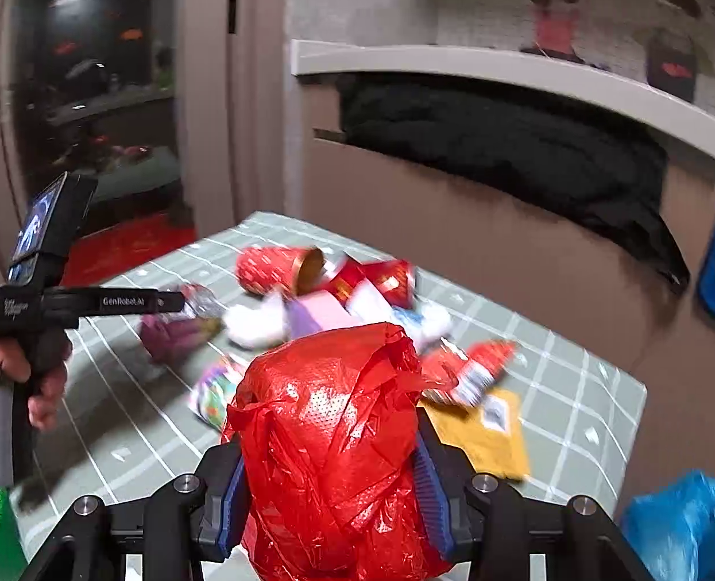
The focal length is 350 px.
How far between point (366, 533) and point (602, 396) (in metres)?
0.313

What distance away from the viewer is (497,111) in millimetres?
482

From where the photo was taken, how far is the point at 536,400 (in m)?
0.274

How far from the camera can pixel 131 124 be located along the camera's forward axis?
58.48 inches

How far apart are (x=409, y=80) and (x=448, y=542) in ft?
2.300

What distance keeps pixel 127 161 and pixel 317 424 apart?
4.846 feet

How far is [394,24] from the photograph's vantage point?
909 mm

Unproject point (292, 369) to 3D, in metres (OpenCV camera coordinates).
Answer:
(-0.020, 0.025, 0.109)

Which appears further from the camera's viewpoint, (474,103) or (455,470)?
(474,103)

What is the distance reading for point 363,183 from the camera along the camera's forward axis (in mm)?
792

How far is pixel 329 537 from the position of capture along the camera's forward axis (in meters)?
0.075

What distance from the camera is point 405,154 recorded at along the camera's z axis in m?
0.658

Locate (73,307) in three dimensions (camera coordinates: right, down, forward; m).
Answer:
(-0.168, 0.006, 0.160)

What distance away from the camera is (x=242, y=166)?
886 mm

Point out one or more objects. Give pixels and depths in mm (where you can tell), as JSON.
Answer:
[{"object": "red plastic bag", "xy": [332, 452], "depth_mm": 87}, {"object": "blue bag", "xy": [705, 556]}]

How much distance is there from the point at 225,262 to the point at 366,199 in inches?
17.20

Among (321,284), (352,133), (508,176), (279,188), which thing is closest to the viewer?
(321,284)

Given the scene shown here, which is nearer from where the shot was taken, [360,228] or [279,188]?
[360,228]
